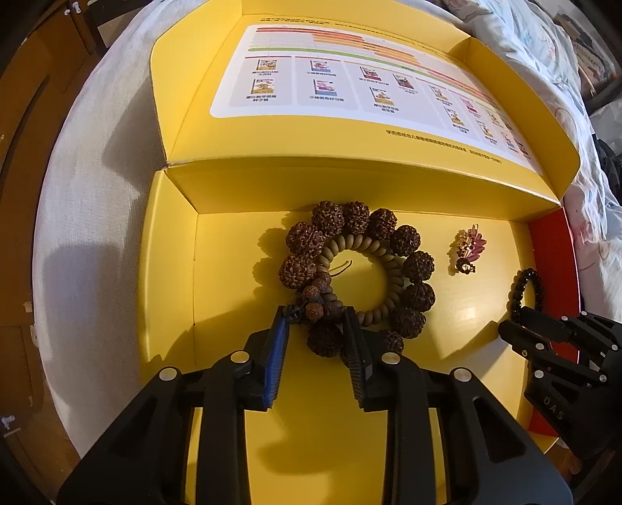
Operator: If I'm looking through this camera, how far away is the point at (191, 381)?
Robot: 2.5 in
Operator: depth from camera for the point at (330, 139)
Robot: 4.1 in
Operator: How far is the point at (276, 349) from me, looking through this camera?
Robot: 3.2 in
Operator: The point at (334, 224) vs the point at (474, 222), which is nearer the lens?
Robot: the point at (334, 224)
